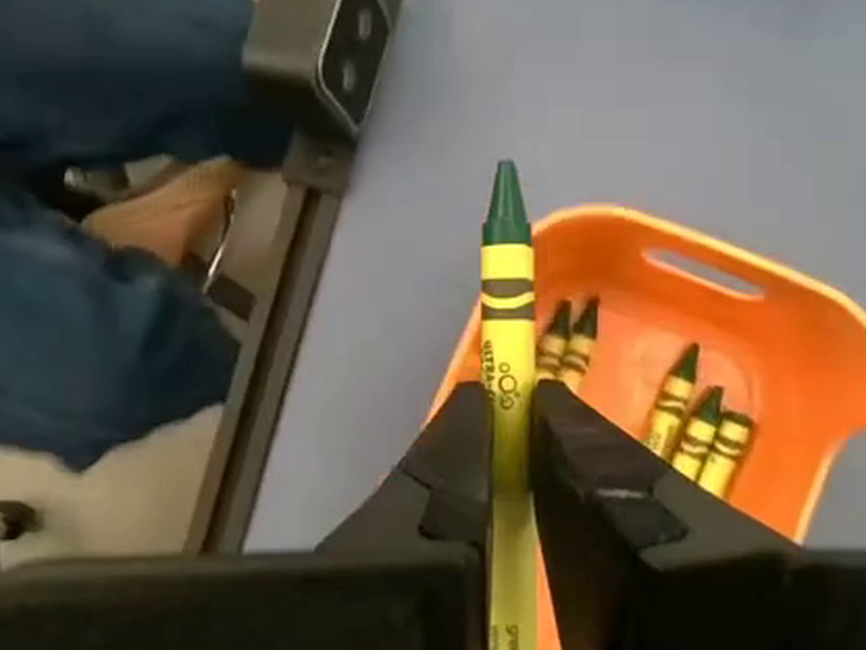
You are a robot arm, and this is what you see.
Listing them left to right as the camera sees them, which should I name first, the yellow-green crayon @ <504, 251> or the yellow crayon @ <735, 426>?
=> the yellow-green crayon
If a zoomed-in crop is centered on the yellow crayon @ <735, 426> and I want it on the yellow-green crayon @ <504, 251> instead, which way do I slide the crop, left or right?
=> left
